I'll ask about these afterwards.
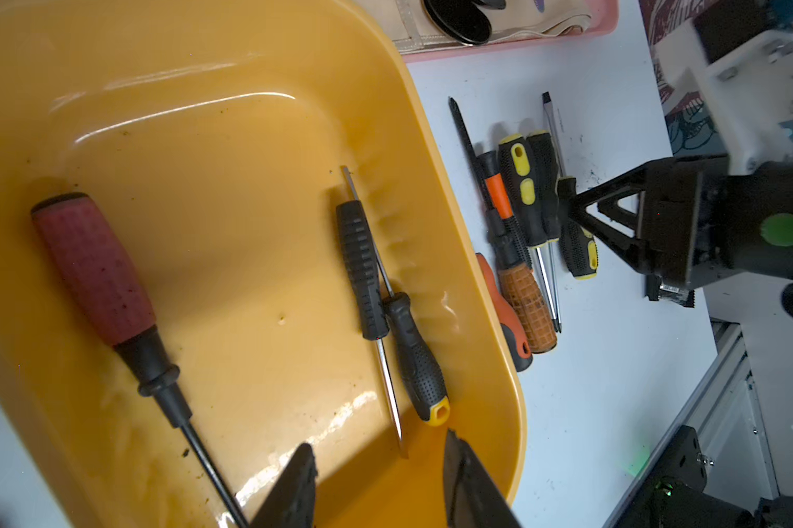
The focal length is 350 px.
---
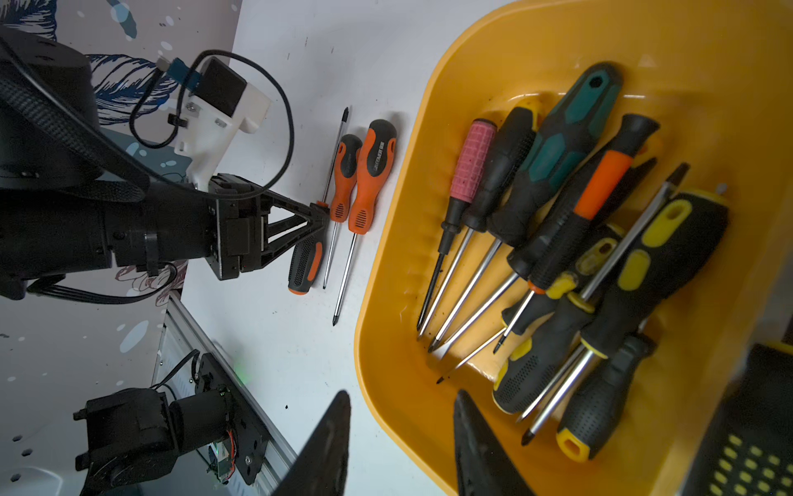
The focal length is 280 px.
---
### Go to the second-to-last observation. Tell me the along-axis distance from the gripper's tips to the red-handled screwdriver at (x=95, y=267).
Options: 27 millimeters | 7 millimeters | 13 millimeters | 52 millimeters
52 millimeters

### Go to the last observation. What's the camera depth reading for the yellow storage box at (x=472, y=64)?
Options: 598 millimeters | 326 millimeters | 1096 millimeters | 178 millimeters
178 millimeters

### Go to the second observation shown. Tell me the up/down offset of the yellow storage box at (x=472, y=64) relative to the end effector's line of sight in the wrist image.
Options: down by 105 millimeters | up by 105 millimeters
up by 105 millimeters

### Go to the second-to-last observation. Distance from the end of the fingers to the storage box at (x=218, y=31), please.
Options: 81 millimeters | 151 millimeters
151 millimeters

